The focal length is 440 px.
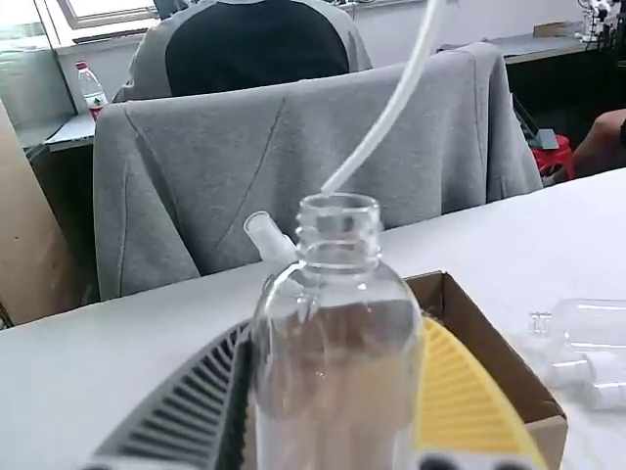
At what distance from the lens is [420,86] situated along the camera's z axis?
487mm

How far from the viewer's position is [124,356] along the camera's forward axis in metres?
0.402

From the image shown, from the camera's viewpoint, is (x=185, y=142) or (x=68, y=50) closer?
(x=185, y=142)

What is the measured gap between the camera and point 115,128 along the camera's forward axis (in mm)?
452

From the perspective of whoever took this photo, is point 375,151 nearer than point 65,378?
No

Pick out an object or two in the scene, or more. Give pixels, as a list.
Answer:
- clear bottle (337,362)
- window (108,11)

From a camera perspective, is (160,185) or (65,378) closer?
(65,378)

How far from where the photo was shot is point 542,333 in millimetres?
347

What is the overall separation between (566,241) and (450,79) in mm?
215

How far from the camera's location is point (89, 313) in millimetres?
473

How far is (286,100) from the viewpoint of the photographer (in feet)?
1.516

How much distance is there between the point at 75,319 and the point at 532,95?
6.889 feet

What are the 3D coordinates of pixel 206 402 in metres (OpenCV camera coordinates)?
(-0.021, 0.033, 0.089)

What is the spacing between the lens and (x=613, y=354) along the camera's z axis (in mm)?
315

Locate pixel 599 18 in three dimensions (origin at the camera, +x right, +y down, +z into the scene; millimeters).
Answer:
(1236, -948, 1901)

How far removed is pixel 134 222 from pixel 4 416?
21.2cm

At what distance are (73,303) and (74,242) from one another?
233 mm

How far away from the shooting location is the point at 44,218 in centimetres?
128.3
